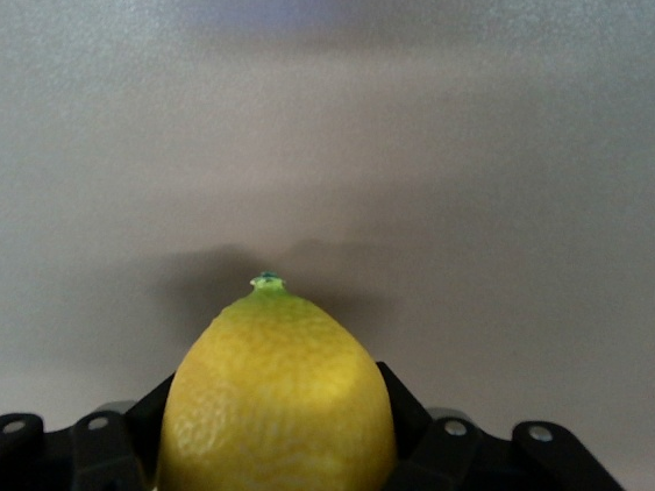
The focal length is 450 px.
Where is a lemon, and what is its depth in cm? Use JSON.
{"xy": [279, 398], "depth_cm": 9.6}
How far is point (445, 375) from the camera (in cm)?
17.3
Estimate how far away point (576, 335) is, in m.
0.166
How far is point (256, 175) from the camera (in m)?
0.138
